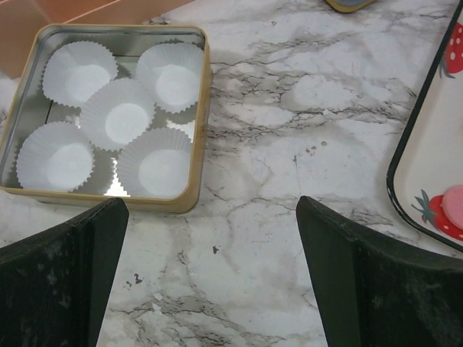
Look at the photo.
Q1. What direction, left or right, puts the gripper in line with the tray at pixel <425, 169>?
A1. Right

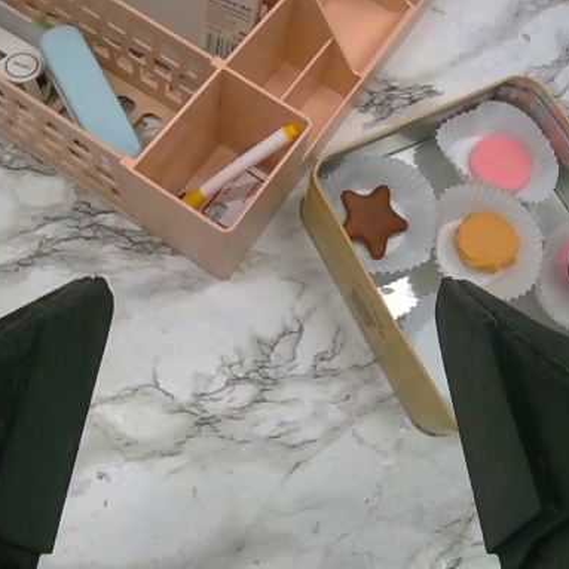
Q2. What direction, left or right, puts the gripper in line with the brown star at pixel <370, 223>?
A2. Right

